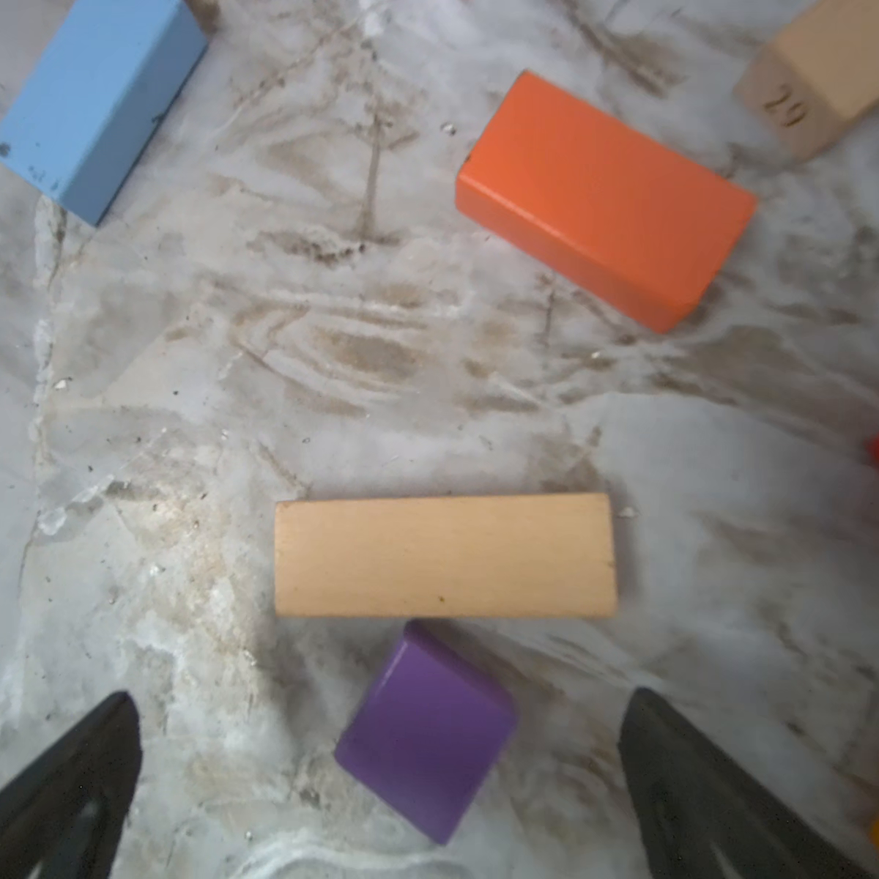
Operator: To grab the orange block at (634, 221) from the side while staying clear of the blue block at (121, 56), approach from its left or right side, camera's view? Answer in JSON.
Robot: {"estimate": "right"}
Operator: When pixel columns are numbered from the left, which object has the smaller column index, the orange block at (634, 221) or the blue block at (121, 56)? Answer in JSON.
Robot: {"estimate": "the blue block"}
Operator: Suppose the gripper picks items starting from the bottom of the frame and working up. Which of the tan oblong block at (409, 557) or the orange block at (634, 221) does it pick first? Answer in JSON.
Robot: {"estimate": "the tan oblong block"}
